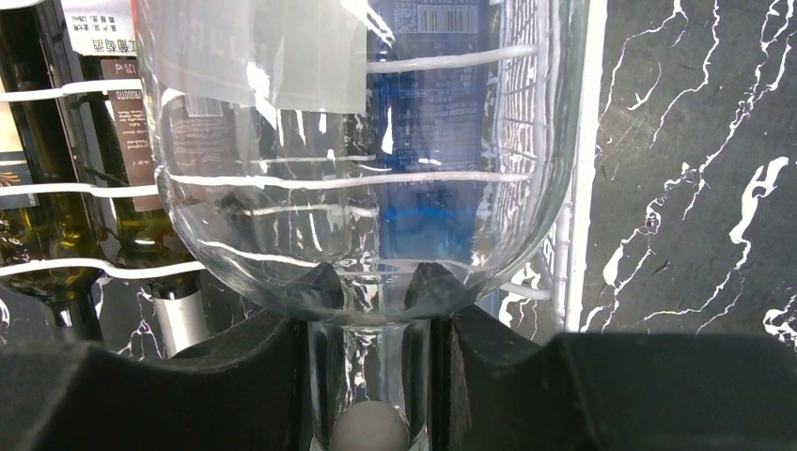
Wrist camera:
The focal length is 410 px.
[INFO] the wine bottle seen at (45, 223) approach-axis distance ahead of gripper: 8.4 centimetres
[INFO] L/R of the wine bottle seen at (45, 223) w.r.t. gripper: Left
